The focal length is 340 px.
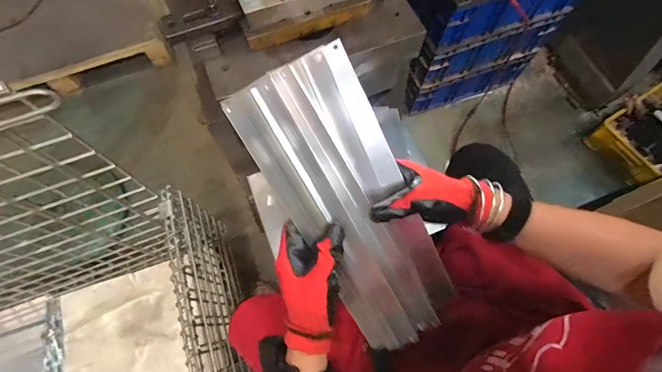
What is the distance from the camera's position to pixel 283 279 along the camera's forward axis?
1.160ft

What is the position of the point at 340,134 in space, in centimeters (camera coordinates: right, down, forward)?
(1.0, -5.3, 35.4)

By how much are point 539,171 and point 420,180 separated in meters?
1.106

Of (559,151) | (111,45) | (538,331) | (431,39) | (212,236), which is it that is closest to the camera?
(538,331)

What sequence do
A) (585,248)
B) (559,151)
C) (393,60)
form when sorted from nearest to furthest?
(585,248)
(393,60)
(559,151)

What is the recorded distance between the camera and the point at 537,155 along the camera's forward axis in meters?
1.232

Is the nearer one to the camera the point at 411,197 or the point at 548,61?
the point at 411,197

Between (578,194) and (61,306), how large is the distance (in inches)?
65.49

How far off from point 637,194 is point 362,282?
1188mm

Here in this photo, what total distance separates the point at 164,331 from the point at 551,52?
167.6 centimetres

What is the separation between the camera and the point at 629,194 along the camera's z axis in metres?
1.110

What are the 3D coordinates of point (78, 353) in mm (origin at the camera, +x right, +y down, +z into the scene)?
(-652, 433, 881)

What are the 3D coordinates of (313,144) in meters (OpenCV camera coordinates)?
(-0.018, -0.042, 0.338)

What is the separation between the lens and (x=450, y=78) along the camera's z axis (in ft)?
3.898

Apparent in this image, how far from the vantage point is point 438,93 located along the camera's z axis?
1.219 metres

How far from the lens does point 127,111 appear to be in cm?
131.5

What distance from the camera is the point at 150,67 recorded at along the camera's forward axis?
1.287 meters

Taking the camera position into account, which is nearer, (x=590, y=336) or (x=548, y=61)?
(x=590, y=336)

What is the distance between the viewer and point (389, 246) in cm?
36.9

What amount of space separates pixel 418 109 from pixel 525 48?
0.417 metres

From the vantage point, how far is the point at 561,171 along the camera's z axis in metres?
1.210

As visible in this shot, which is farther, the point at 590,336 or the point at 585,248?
the point at 585,248

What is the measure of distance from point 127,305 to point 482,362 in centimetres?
95.0
